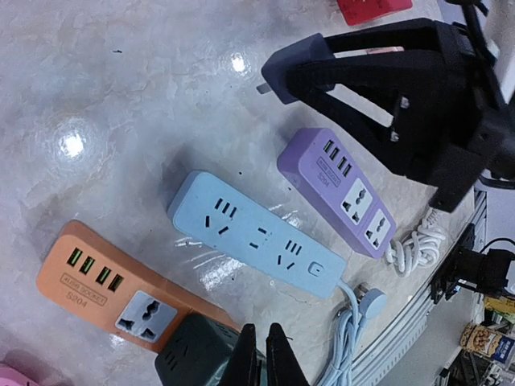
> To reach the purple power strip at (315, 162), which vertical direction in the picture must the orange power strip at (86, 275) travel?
up
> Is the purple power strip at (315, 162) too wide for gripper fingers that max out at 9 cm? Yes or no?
no
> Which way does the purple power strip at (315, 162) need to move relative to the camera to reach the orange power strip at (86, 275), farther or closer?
closer
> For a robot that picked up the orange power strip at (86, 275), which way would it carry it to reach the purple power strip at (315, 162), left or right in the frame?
right
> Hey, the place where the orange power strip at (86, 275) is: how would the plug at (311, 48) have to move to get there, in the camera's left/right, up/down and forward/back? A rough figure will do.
14 cm left / 13 cm down / 1 cm forward
